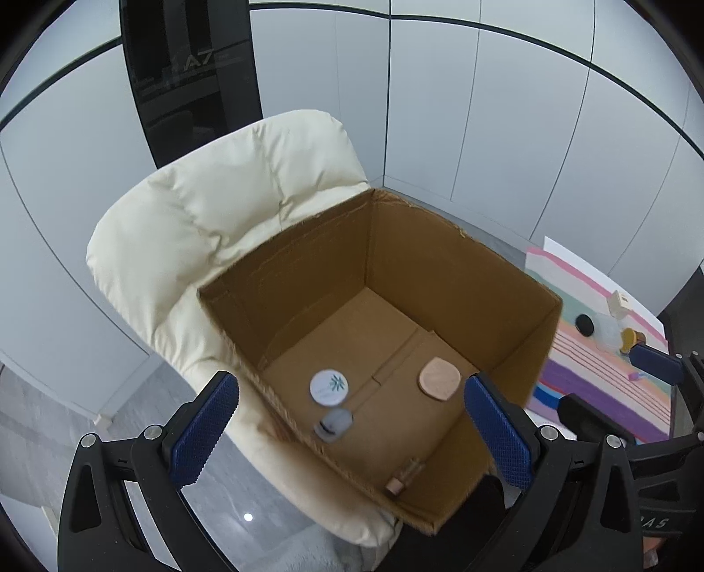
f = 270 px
What distance is point column 164, row 152 from the camera at? Use millimetres. Just the number.
Answer:
519
depth check: point column 280, row 286 vs point column 379, row 75, which is farther
Answer:
point column 379, row 75
Give the depth of point column 397, row 254 relative to the camera. Use millimetres. Just the number.
Answer:
408
what's the real distance point column 164, row 152 to point column 397, row 254
Use millimetres. Just the number.
Answer:
663
Now find how far point column 400, row 174 is from point column 251, row 295. Use millimetres. Just the number.
Answer:
1356
I need to know: is point column 400, row 174 nearer the camera than point column 305, row 268 is?
Answer:
no
